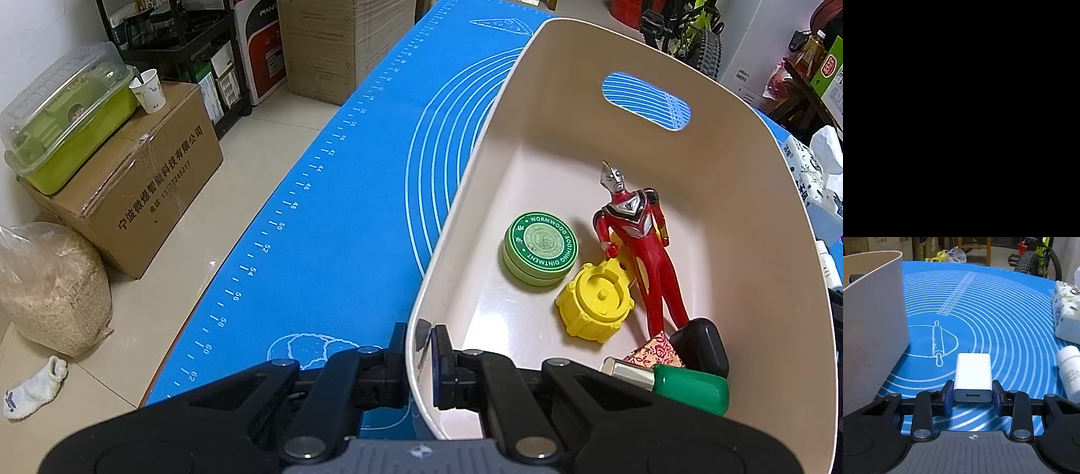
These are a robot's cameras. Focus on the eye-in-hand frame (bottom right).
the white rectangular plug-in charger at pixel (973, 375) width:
2.9 cm.
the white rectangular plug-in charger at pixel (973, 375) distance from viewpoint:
13.4 cm.
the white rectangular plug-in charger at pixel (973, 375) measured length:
4.3 cm.
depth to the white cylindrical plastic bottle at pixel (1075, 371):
15.4 cm.
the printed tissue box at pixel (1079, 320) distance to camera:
20.7 cm.
